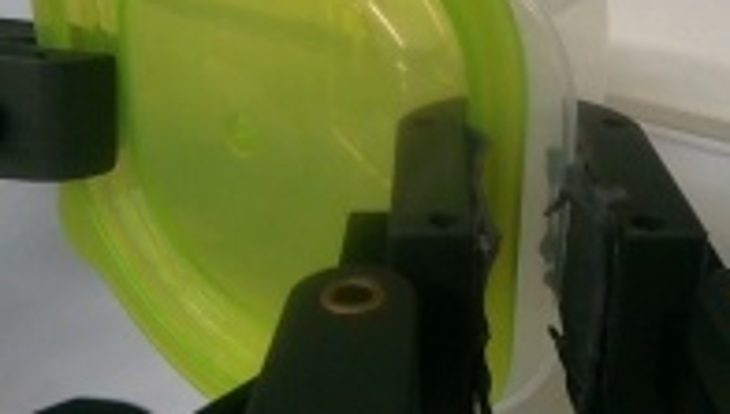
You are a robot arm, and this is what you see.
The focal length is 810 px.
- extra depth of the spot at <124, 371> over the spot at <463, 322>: 16.3 centimetres
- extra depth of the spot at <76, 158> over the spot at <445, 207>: 6.0 centimetres
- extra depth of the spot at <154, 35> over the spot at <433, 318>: 6.4 centimetres
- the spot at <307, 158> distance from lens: 12.6 centimetres
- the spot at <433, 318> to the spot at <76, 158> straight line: 8.6 centimetres
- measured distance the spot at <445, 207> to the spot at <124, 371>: 18.3 centimetres
